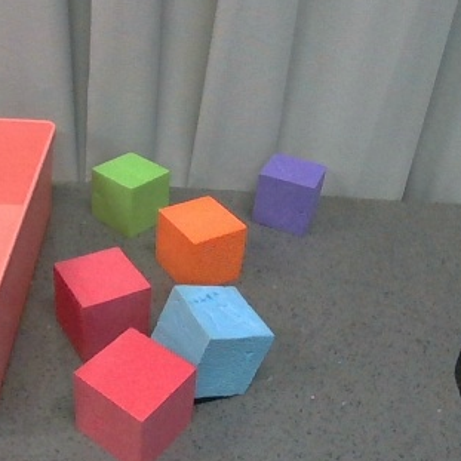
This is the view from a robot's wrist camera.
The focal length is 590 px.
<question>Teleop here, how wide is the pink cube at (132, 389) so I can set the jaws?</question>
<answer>roughly 3.1 in</answer>
